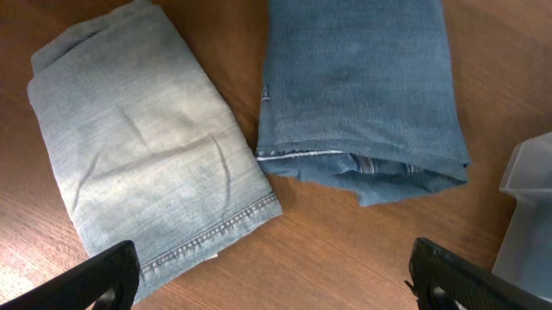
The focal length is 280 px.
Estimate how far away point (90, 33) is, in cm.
25.0
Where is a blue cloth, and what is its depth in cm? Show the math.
Position in the image: (360, 133)
Edge pixels: (261, 102), (454, 102)
Apparent size = 454 − 261 = 193 px
Actual size ≈ 18.1 cm
Depth = focal length × actual size / apparent size = 280 × 18.1 / 193 = 26.3 cm
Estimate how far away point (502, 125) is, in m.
0.32
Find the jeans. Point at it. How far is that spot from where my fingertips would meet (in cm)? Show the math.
Where the fingertips would meet: pixel (274, 254), depth ≈ 9.5 cm
Jeans: pixel (166, 189), depth ≈ 24.4 cm
Ahead = object depth − fingertip depth = 24.4 − 9.5 = 14.9 cm
Right of the fingertips ≈ -9.6 cm
Down from the fingertips ≈ -0.5 cm
Total distance = √(ahead² + right² + down²) = √(14.9² + (-9.6)² + (-0.5)²) = 17.7 cm
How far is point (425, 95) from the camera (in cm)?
25.7
